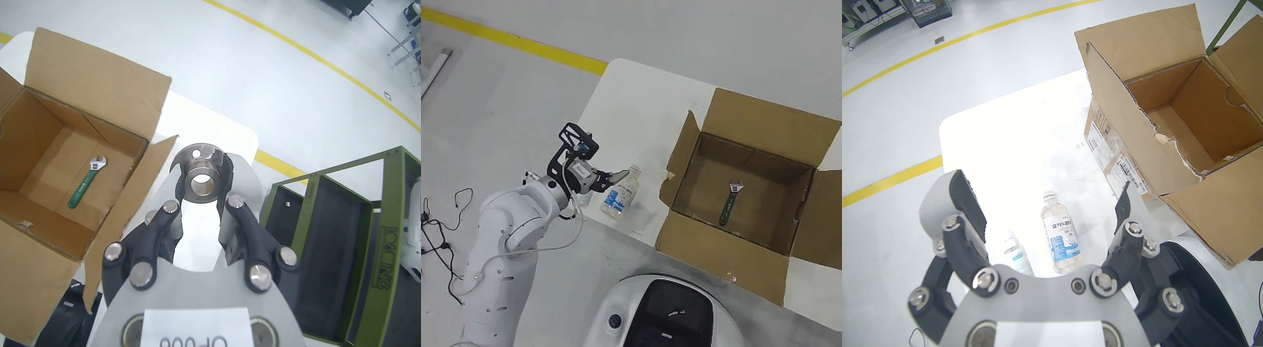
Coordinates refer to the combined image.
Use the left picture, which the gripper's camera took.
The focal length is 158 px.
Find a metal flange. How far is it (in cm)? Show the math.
Position in the image: (194, 155)
Endpoints: (192, 202), (199, 143)
Size in the image = √((199 − 192)² + (202 − 143)²) = 59 px
True size ≈ 5.0 cm
Distance from the camera = focal length × true size ÷ size in the image = 158 × 5.0 ÷ 59 = 13.4 cm
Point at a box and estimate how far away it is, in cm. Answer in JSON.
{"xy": [98, 82], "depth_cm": 28.8}
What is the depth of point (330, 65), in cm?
184.0
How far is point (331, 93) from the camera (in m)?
1.684
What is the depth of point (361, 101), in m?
1.755
